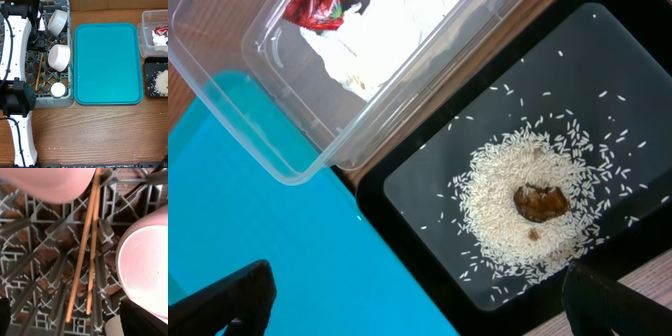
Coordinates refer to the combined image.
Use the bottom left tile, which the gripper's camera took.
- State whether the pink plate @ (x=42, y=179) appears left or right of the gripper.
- Left
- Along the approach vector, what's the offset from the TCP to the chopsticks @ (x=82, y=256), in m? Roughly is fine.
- About 0.11 m
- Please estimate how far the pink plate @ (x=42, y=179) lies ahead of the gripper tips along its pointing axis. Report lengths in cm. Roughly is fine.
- About 3 cm
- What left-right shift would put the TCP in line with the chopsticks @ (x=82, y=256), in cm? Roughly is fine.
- 2 cm right
